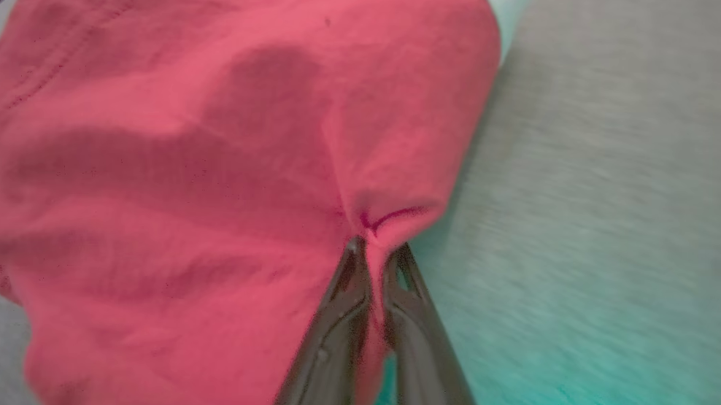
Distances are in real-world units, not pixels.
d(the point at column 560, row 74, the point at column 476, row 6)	39 millimetres
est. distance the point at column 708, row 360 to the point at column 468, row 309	54 millimetres
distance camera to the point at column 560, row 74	118 millimetres
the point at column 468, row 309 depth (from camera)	93 millimetres
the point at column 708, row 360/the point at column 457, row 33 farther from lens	The point at column 457, row 33
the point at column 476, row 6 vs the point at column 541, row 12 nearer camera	The point at column 476, row 6
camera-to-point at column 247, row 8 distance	142 millimetres
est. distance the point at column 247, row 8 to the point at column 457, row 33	86 millimetres
